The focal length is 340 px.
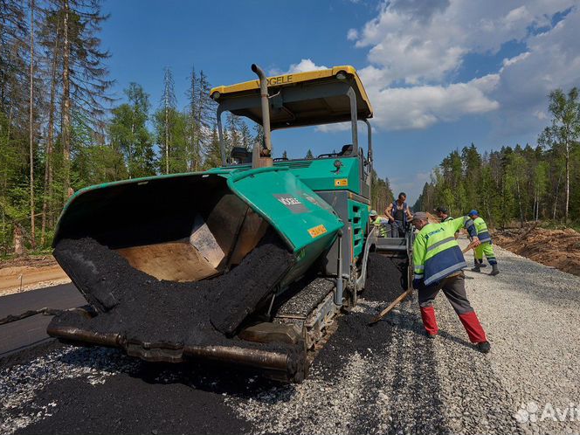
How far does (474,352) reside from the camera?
3488mm

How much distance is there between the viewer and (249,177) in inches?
99.0

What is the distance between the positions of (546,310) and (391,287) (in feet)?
7.42

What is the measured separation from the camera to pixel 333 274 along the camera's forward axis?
3443mm

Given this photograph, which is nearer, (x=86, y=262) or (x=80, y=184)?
(x=86, y=262)

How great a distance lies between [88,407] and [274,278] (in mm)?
1650

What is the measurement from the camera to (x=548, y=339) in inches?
152

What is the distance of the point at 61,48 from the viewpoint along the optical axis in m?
15.7

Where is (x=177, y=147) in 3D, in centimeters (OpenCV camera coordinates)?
(-785, -493, 2411)

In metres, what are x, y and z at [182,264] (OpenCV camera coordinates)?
(-1.04, 0.45, 3.35)

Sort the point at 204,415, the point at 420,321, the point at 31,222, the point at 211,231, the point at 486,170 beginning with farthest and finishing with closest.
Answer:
the point at 486,170, the point at 31,222, the point at 420,321, the point at 211,231, the point at 204,415

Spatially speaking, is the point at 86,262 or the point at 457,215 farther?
the point at 457,215

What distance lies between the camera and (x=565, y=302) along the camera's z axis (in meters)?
5.54

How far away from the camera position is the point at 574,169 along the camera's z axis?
37.2 meters

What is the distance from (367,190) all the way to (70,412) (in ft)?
13.3

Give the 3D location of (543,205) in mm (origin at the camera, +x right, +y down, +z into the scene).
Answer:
(30920, -1444, 41490)

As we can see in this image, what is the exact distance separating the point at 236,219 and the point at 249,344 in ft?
4.95

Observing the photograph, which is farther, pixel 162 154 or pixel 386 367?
pixel 162 154

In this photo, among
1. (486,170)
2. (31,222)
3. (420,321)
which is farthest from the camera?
(486,170)

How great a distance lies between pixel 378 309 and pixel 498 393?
6.90 ft

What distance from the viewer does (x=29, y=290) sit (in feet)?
24.2

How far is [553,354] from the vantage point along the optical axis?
3.42m

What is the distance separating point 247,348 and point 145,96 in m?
28.8
